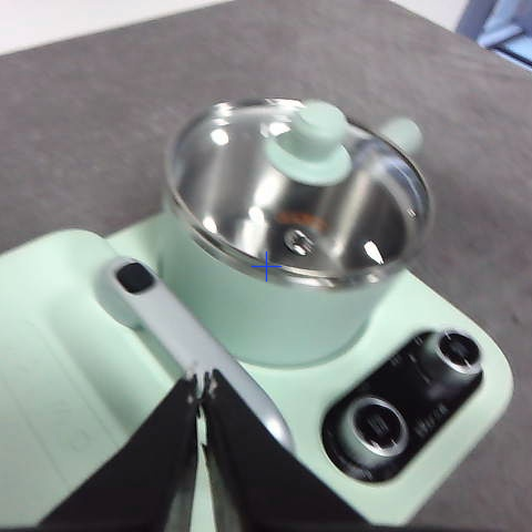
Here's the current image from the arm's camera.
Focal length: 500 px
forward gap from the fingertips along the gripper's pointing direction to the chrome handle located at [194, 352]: 0.105 metres
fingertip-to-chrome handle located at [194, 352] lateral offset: Left by 0.005 metres
